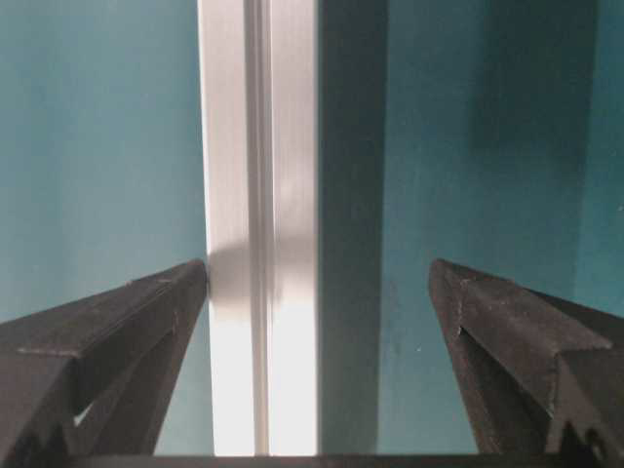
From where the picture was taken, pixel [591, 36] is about 201 mm away.
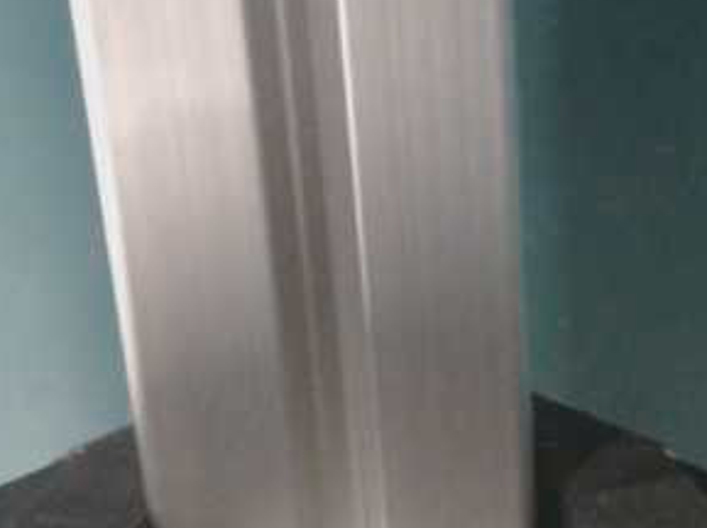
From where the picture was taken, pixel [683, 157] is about 188 mm away.
